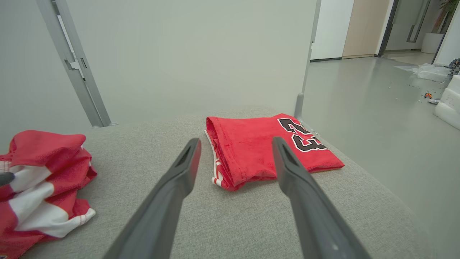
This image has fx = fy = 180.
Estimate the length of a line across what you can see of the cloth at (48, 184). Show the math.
Real size ≈ 13.0 cm
Edge pixels: (48, 132), (48, 240)
Apparent size = 240 - 132 = 108 px
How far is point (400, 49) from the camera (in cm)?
364.1
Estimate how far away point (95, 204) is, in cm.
23.3
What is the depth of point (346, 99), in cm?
186.1
